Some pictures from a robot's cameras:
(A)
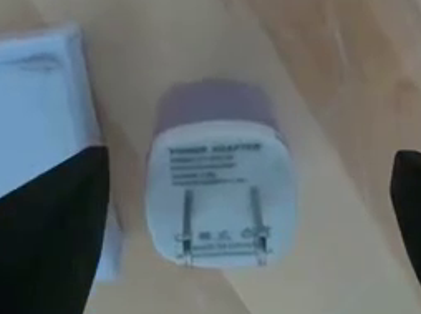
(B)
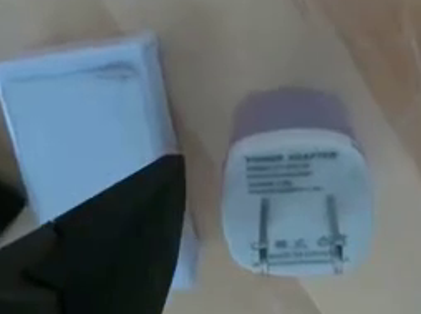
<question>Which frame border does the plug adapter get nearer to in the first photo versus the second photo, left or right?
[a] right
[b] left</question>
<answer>b</answer>
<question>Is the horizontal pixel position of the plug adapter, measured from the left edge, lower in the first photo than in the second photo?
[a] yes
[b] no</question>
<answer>a</answer>
